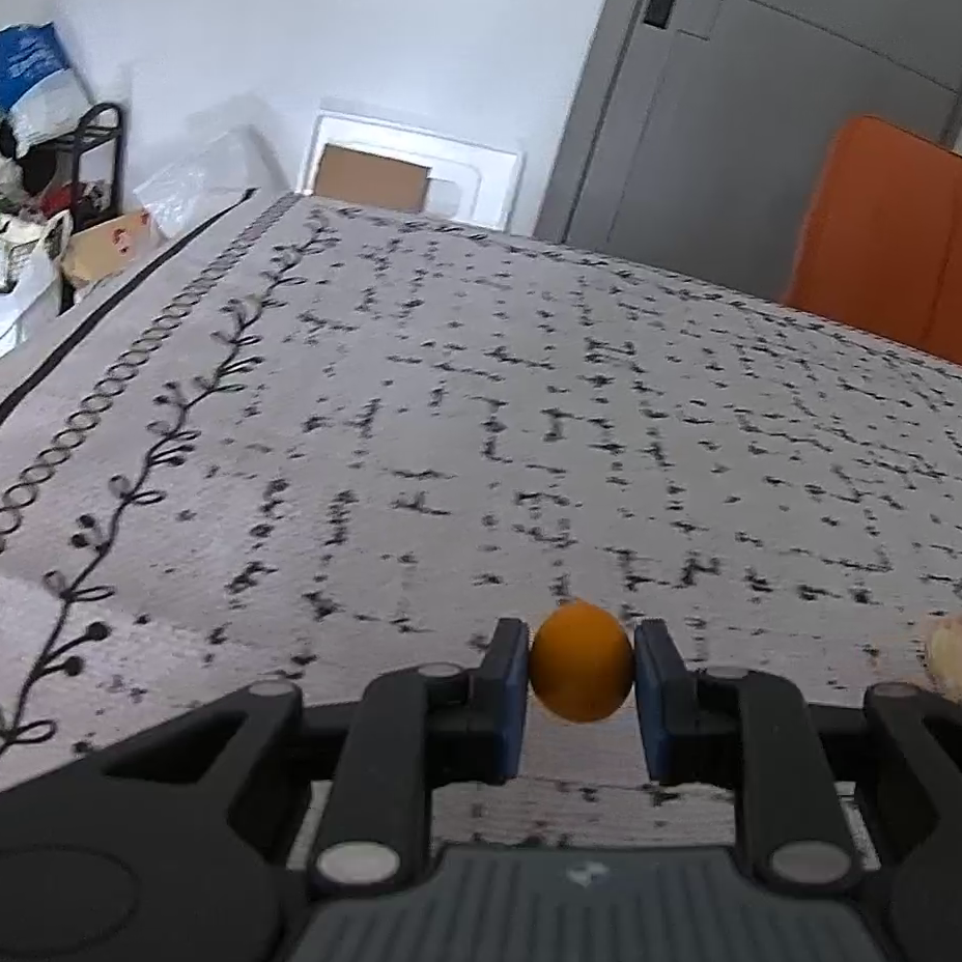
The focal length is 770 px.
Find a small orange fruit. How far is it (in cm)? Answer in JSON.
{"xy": [581, 662], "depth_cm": 13.1}
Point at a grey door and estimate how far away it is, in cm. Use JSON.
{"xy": [811, 1], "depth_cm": 142.7}
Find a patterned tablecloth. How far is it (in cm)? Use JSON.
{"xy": [552, 426], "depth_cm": 30.0}
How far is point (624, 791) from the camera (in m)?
0.18
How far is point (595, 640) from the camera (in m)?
0.13
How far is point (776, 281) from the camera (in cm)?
180.1
